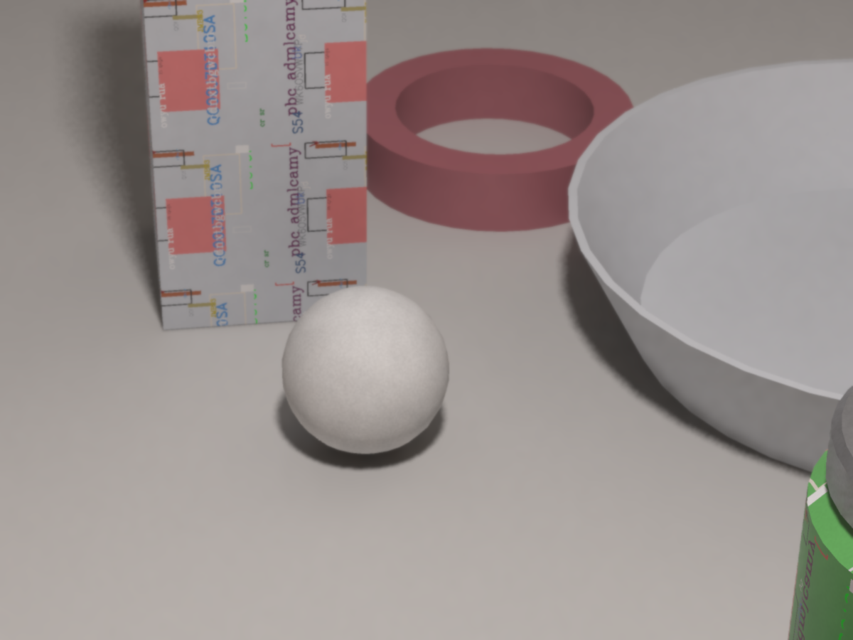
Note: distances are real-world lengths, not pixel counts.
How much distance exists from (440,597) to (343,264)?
154 mm

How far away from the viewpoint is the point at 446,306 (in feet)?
2.494

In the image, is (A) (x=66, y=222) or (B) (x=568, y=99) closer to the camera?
(A) (x=66, y=222)

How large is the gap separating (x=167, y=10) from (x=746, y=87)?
0.242 meters

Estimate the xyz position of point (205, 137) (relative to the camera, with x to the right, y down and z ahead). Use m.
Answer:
(-0.071, -0.059, 0.707)

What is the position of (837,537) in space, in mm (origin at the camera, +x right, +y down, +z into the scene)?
(87, 46, 465)

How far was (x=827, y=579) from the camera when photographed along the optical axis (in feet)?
1.537

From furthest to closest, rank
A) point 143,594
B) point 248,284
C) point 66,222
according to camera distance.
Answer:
point 66,222 → point 248,284 → point 143,594

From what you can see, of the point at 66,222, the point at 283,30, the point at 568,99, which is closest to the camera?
the point at 283,30

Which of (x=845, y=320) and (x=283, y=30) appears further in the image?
(x=845, y=320)

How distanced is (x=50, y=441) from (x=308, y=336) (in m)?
0.093

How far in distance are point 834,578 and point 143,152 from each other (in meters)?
0.451

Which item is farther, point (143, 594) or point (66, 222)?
point (66, 222)

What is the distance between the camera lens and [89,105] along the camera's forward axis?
2.910ft

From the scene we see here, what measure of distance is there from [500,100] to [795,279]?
163mm

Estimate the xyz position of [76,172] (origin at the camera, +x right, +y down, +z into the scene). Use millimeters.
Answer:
(-134, -56, 839)

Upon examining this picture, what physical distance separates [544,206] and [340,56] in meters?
0.132

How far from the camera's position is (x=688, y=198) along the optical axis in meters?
0.801

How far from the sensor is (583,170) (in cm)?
75.1

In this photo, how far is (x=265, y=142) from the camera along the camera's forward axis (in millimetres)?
712

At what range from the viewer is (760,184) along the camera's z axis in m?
0.819

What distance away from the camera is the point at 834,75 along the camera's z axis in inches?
32.49

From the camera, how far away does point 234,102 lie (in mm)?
702
